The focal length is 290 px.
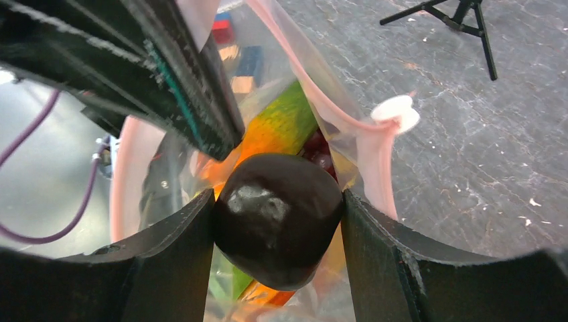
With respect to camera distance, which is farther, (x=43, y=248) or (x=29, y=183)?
(x=29, y=183)

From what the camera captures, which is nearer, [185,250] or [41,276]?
[41,276]

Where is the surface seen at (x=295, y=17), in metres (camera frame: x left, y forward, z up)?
(-0.023, 0.500, 0.250)

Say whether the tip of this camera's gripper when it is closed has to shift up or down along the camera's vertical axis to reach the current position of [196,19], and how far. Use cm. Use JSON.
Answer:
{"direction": "up", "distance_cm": 5.6}

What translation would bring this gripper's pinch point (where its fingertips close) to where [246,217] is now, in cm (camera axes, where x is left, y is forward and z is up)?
(1.3, -3.1, -0.6)

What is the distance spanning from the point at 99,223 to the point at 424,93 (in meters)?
0.478

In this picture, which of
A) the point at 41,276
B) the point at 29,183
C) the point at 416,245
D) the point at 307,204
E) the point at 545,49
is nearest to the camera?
the point at 41,276

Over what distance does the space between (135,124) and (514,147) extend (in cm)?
41.2

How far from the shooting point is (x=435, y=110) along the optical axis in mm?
384

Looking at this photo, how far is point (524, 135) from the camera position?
0.352 meters

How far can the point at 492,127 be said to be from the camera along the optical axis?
36.3 cm

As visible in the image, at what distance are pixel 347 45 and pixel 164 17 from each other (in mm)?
432

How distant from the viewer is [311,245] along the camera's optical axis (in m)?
0.120

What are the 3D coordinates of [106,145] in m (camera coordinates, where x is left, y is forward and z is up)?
(0.270, 0.441, 0.026)

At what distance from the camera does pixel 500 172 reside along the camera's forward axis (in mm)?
338

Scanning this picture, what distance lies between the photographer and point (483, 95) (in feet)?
1.257

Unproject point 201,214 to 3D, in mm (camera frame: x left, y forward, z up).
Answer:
(32, 112, -20)

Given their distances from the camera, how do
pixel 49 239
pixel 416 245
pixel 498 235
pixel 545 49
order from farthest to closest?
pixel 545 49 > pixel 49 239 > pixel 498 235 > pixel 416 245

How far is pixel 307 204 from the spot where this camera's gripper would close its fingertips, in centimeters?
3.3

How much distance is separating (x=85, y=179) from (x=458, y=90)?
21.41 inches

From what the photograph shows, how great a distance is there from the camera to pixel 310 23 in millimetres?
488

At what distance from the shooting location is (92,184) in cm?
41.4

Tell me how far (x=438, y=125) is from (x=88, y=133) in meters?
0.519

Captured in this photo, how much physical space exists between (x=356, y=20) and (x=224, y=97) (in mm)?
461

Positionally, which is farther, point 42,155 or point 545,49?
point 42,155

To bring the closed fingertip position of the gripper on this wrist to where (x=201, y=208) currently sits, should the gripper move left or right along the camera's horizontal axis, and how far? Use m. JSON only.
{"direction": "left", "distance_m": 0.030}

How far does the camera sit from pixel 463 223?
0.321 m
